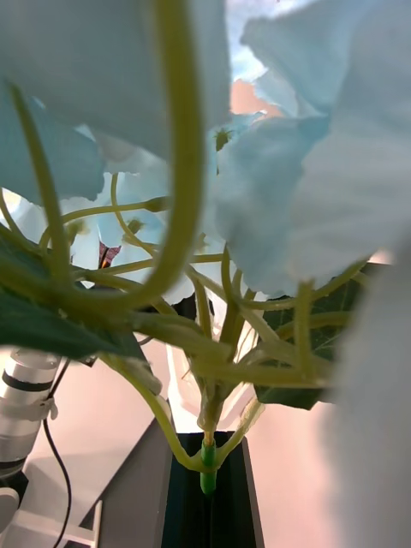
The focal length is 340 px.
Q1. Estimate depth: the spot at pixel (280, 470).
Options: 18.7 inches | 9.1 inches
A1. 18.7 inches

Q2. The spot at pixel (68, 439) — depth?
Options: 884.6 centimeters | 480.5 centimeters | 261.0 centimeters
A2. 261.0 centimeters

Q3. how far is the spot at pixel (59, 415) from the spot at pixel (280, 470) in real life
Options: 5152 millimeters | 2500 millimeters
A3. 2500 millimeters

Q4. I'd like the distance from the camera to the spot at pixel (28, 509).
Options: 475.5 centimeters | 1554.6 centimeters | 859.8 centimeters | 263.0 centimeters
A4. 263.0 centimeters

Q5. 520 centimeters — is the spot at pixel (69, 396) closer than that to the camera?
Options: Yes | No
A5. Yes

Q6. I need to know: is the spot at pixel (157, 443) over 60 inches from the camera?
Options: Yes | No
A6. Yes

